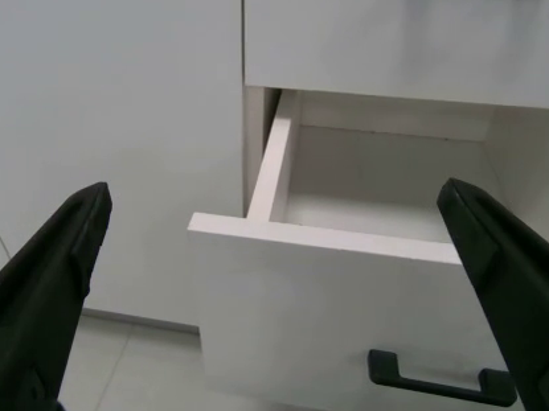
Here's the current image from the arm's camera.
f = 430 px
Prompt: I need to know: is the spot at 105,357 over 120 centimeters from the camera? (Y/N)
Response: N.

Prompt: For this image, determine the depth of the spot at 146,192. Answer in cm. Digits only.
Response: 53.3

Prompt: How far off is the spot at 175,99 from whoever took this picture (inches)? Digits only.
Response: 17.8

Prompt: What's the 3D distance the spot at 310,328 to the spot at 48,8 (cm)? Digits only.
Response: 38.2

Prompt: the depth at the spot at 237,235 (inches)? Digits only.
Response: 10.9

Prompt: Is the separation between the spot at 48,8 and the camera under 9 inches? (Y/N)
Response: N.

